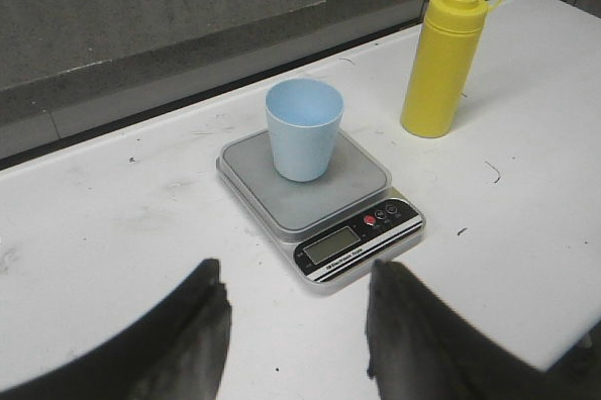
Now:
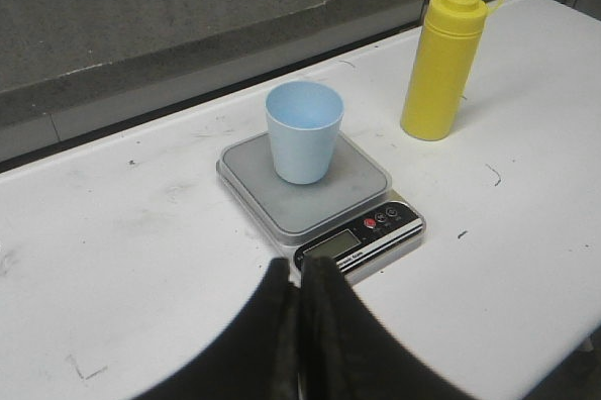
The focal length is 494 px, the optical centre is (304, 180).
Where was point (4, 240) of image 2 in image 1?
[5, 237]
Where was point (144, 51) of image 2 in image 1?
[144, 48]
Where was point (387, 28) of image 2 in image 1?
[387, 26]
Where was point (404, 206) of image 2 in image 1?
[404, 203]
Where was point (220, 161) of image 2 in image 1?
[220, 158]
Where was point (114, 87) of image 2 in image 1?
[114, 84]
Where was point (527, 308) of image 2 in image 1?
[526, 305]
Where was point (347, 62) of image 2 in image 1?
[348, 59]
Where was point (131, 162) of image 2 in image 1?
[131, 159]
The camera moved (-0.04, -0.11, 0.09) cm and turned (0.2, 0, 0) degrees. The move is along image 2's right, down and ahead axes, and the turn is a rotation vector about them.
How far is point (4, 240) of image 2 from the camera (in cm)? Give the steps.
Match in image 1: (5, 237)
Lens distortion: small
Without the rotation = (5, 237) rotated by (-0.2, 0, 0) degrees = (5, 239)
Disparity in x = 5 − 4 = 1 px, too small to triangulate
Depth by eye ≈ 48.3 cm
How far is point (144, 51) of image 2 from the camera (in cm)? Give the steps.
Match in image 1: (144, 48)
Lens distortion: small
Without the rotation = (144, 48) rotated by (-0.2, 0, 0) degrees = (144, 50)
Disparity in y = 50 − 51 = -1 px, too small to triangulate
Depth by eye ≈ 57.2 cm
